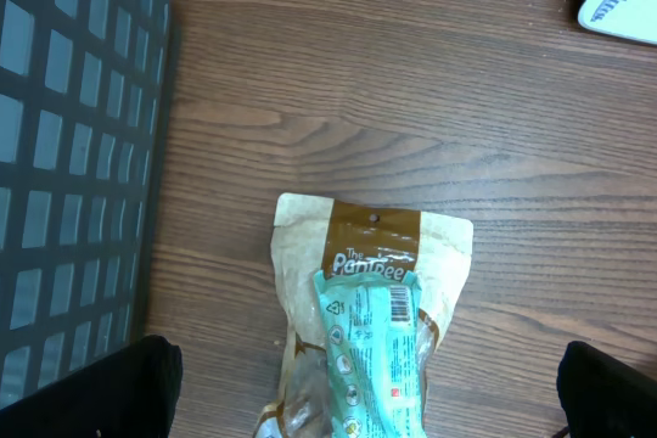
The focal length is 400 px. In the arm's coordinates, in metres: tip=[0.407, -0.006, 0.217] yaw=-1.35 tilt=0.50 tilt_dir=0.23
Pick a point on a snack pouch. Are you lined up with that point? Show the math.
Snack pouch: pixel (374, 251)
Spot straight below the gripper: (365, 279)
Offset right in the image ≈ 0.006 m
Offset up in the image ≈ 0.019 m
Image right, in the arm's axes = (cos(yaw), sin(yaw)) = (cos(-1.35), sin(-1.35)) = (0.219, -0.976)
Image up, in the arm's axes = (-sin(yaw), cos(yaw)) = (0.976, 0.219)
Move = offset right × image right + offset up × image up = 0.006 × (0.219, -0.976) + 0.019 × (0.976, 0.219) = (0.020, -0.002) m
Target = tip + move = (0.407, -0.006) + (0.020, -0.002) = (0.427, -0.008) m
Distance to move = √(0.020² + (-0.002)²) = 0.02010 m
Lined up (within 0.02 m)? 0.02010 ≥ 0.02, so no
